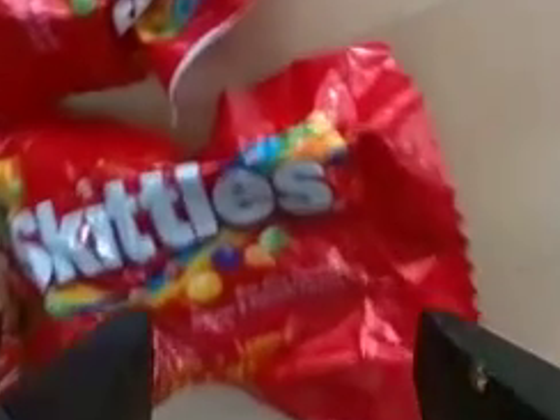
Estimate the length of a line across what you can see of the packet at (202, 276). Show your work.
Actual span ≈ 6.9 cm
Edge pixels: (40, 312), (460, 221)
Span in pixels = √((460 - 40)² + (312 - 221)²) = 430 px
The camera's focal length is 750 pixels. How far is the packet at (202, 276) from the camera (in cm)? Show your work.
Distance = focal length × actual span / span in pixels = 750 × 6.9 / 430 = 12.0 cm
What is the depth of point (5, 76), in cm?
12.0
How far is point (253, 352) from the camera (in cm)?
12.1
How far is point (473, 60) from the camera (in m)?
0.12
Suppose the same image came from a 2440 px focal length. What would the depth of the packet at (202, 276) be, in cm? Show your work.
Distance = focal length × actual span / span in pixels = 2440 × 6.9 / 430 = 39.2 cm
